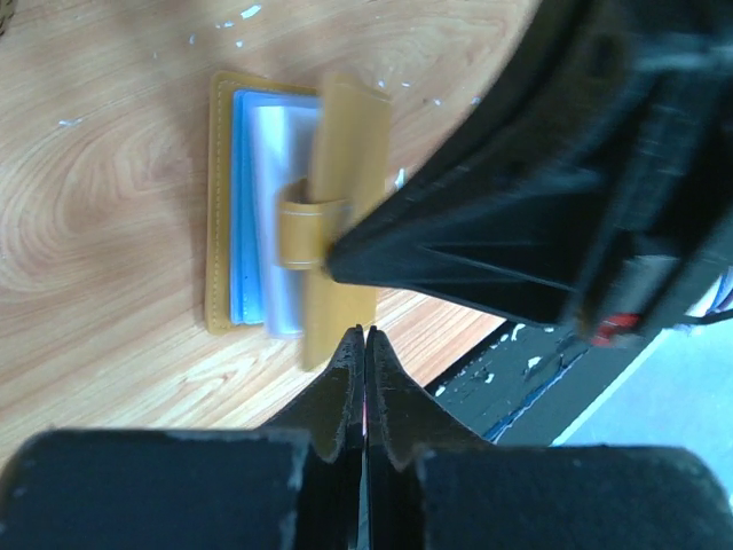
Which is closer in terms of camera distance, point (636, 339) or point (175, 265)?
point (636, 339)

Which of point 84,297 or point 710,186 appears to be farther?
point 84,297

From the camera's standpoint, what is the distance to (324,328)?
178 millimetres

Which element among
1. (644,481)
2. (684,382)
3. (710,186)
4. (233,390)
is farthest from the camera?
(684,382)

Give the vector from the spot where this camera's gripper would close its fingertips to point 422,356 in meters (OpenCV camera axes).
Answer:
(0.032, 0.029, 0.137)

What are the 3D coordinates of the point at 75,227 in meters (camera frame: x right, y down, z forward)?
(-0.105, -0.017, 0.177)

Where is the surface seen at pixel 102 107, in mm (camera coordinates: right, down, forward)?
(-93, -59, 174)

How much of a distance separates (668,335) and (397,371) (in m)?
0.437

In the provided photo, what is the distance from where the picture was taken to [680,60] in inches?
3.10

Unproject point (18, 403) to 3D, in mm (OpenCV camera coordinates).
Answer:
(-128, 47, 180)

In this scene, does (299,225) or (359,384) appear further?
(299,225)

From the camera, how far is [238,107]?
195mm

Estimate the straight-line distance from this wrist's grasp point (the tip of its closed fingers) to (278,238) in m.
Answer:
0.046

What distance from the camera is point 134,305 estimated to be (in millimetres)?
194

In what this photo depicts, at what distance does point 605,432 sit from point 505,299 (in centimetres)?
33.7

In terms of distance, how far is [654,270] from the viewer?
0.116m

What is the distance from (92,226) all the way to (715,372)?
60.8cm

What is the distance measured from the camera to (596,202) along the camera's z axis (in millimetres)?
115

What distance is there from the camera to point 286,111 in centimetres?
18.5

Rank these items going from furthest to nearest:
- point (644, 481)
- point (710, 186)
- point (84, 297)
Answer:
point (84, 297)
point (710, 186)
point (644, 481)

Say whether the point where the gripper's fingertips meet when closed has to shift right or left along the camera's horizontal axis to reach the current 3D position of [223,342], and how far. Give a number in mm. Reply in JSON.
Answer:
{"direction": "left", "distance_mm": 63}

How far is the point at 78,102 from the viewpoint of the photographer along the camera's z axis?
170mm

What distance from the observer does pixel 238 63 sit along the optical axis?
195 mm

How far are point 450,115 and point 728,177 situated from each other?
0.179 metres

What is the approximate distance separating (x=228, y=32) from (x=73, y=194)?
3.28 inches

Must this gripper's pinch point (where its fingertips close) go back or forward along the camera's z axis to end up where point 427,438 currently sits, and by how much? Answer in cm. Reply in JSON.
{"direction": "back", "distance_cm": 7.7}

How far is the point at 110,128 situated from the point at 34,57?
29 mm
